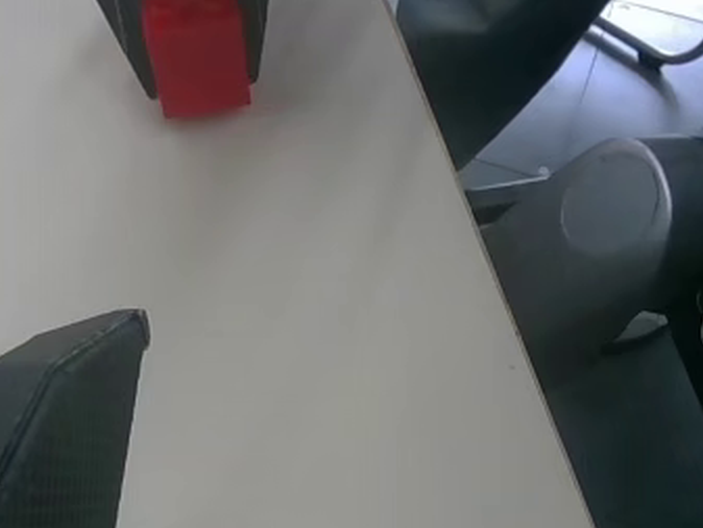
Relative to the camera, point (382, 203) sits at a depth of 0.28m.
The camera is separated from point (32, 524) by 0.07m.
Depth-wise, point (612, 184) exceeds point (293, 220) by 0.16m.
The range from the camera to point (167, 211) is 0.28m.
From the viewpoint of this photo, point (165, 157) is 0.29m away.
Along the camera's viewing axis, point (324, 24) is 0.33m out.
The distance from point (612, 184) to point (324, 24) is 0.20m.
